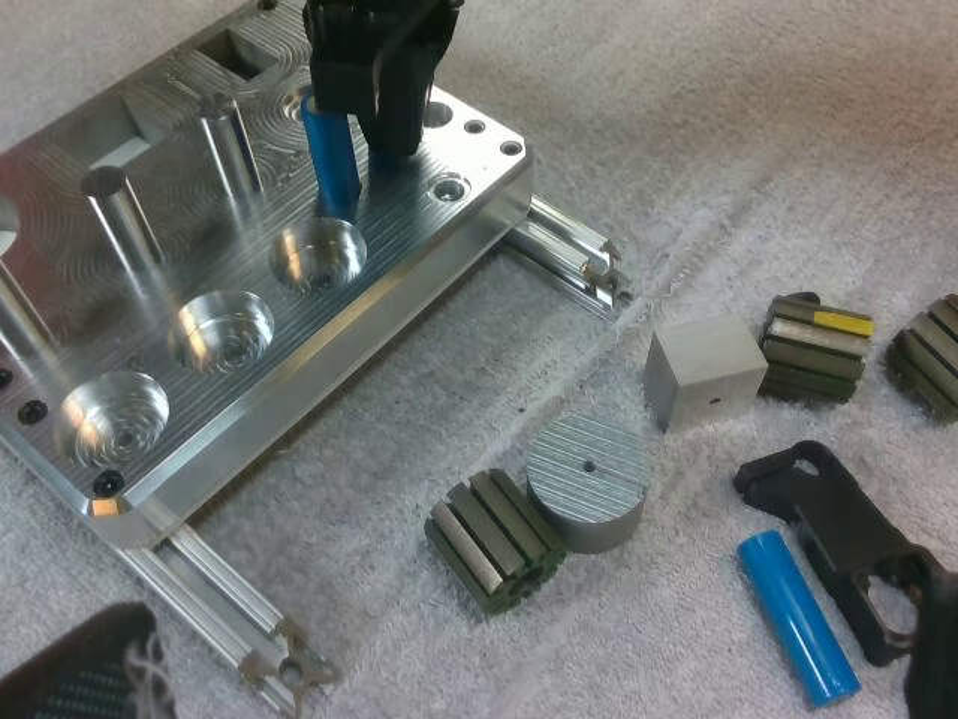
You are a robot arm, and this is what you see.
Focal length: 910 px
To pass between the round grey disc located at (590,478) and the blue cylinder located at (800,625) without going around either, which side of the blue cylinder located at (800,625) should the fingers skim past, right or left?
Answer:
Left
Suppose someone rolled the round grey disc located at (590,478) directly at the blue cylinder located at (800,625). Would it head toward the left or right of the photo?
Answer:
Right
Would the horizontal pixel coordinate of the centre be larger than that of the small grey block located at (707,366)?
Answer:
No
